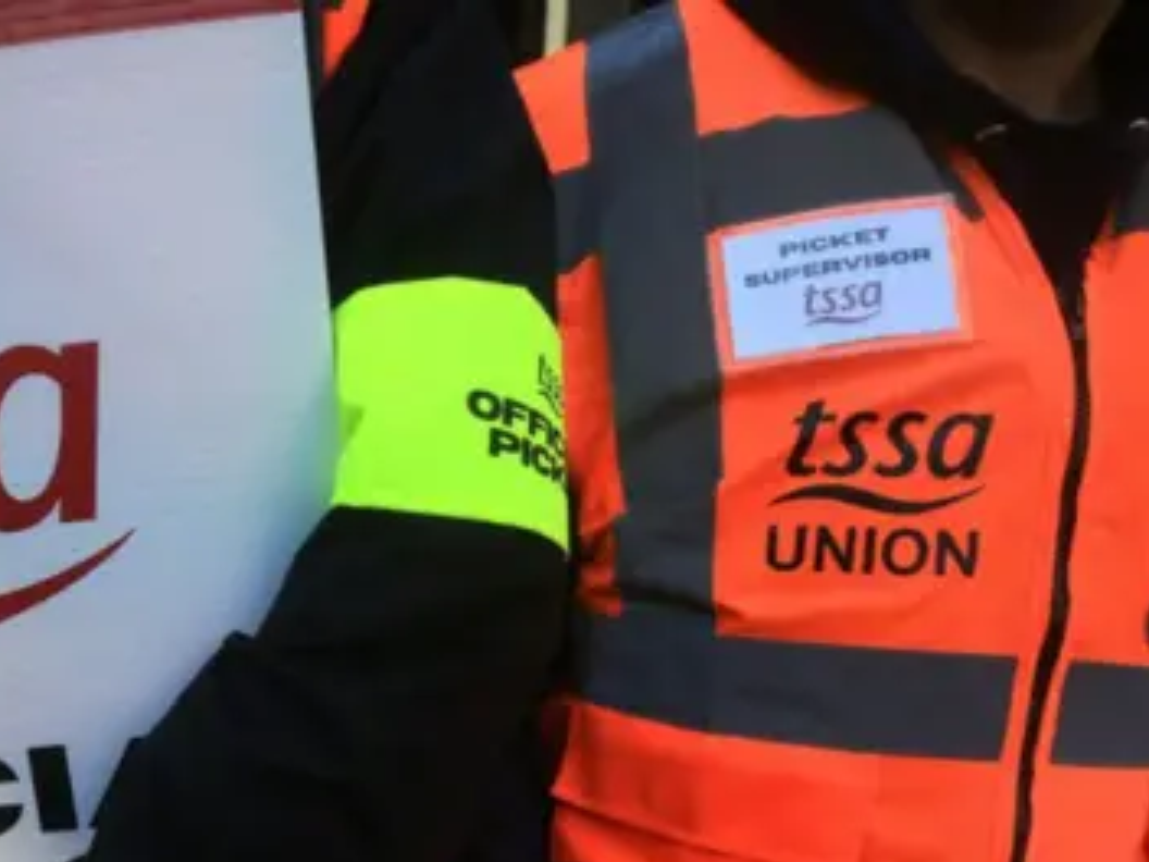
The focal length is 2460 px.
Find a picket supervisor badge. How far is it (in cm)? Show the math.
Location: (837, 282)
Edges: (719, 302), (954, 262)
Apparent size = √((954 - 719)² + (302 - 262)²) = 238 px
Real size ≈ 12.5 cm
Distance = focal length × real size / apparent size = 2460 × 12.5 / 238 = 129.2 cm
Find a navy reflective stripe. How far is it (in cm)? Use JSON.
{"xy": [798, 687], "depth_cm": 129.3}
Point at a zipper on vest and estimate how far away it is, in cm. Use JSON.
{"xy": [1042, 674], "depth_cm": 129.8}
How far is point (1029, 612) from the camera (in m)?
1.293
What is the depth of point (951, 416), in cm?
128.2
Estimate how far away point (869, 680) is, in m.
1.292
